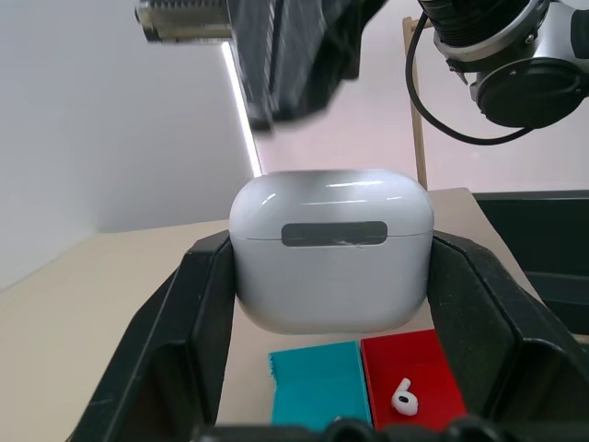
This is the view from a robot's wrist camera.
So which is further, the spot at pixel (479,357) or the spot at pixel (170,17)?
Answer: the spot at pixel (170,17)
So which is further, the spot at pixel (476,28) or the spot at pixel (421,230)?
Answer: the spot at pixel (476,28)
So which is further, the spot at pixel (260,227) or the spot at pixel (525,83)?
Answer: the spot at pixel (525,83)
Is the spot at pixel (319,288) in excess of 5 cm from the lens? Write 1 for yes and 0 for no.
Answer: 1
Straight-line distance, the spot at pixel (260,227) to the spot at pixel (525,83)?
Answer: ~24.3 cm
